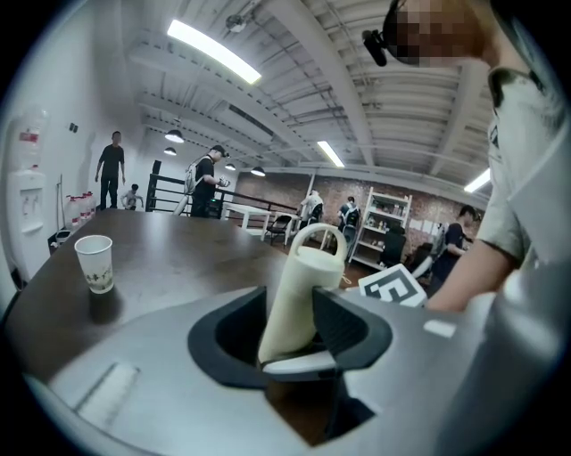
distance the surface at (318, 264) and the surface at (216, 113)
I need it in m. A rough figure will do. 3.9
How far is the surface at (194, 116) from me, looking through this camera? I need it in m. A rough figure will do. 2.6
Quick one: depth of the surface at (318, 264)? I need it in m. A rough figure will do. 0.1
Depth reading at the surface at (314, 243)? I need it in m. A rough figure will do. 4.1
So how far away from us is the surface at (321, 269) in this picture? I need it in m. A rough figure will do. 0.1
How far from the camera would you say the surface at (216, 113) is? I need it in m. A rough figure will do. 2.4
